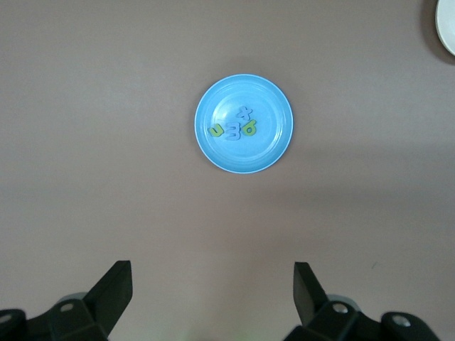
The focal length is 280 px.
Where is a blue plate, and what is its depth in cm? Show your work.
Position in the image: (244, 123)
Endpoints: (243, 74), (243, 172)
Apparent size = 172 - 74 = 98 px
Physical size ≈ 19.7 cm
Depth = focal length * physical size / apparent size = 280 * 19.7 / 98 = 56.3 cm
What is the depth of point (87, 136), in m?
0.593
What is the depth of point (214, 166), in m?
0.602
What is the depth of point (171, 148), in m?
0.596
